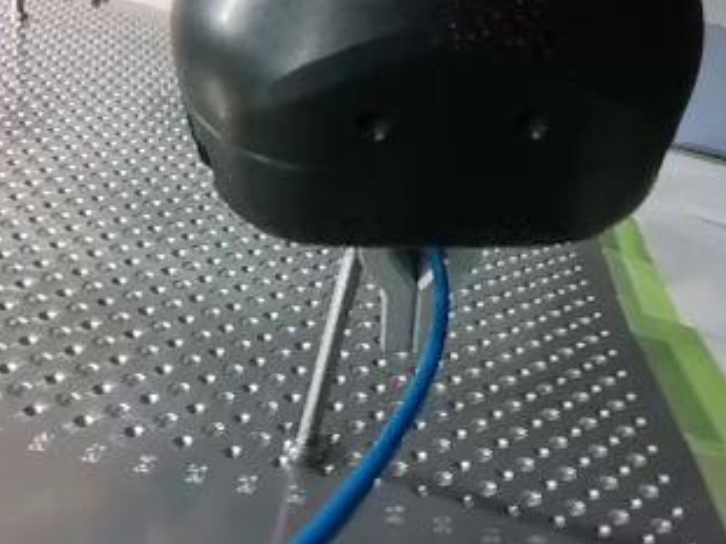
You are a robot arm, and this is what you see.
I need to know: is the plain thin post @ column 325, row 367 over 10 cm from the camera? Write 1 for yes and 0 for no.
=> 1
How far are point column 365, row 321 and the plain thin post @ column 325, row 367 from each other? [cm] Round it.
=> 12 cm
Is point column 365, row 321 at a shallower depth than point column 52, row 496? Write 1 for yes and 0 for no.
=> 0
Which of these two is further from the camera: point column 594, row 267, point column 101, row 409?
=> Point column 594, row 267
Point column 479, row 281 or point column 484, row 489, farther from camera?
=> Point column 479, row 281
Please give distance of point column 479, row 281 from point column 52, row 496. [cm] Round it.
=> 29 cm
